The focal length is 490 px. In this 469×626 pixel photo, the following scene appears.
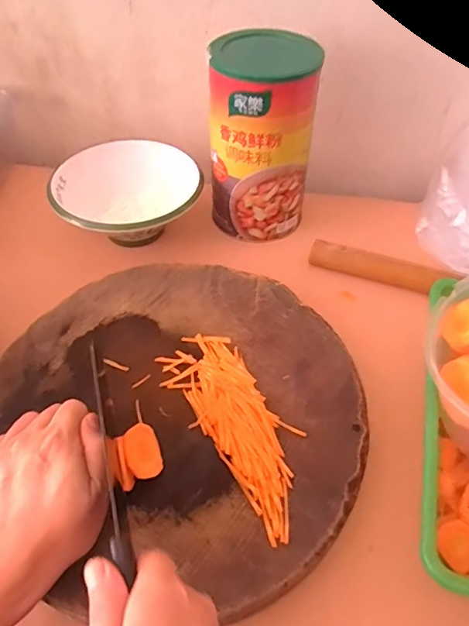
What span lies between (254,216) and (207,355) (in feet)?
0.745

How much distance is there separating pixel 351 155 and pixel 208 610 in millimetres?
644

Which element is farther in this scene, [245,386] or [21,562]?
[245,386]

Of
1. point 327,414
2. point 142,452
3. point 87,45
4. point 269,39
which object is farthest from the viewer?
point 87,45

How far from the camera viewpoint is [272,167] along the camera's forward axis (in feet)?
1.883

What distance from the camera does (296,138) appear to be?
0.559 meters

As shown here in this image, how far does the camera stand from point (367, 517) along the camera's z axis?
0.435 metres

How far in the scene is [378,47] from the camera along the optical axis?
0.619 m

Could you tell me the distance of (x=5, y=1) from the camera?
635mm

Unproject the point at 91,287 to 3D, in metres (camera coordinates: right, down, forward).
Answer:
(-0.159, -0.029, 0.541)

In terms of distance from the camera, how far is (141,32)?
63.0cm

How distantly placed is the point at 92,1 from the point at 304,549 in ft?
2.194

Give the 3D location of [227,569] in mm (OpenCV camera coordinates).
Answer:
(-5, 192, 363)

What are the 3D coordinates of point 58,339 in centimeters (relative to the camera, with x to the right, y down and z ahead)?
(-17.9, 2.7, 49.4)

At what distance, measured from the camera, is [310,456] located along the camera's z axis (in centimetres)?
42.3

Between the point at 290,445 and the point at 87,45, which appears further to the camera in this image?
the point at 87,45

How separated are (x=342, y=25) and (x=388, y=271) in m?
0.309

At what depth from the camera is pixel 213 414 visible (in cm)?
43.5

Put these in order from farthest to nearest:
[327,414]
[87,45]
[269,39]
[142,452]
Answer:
[87,45], [269,39], [327,414], [142,452]

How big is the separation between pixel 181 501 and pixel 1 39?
2.154ft

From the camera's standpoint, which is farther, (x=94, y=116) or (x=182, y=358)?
(x=94, y=116)

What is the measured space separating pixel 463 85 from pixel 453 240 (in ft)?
0.687

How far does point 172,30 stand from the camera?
624mm
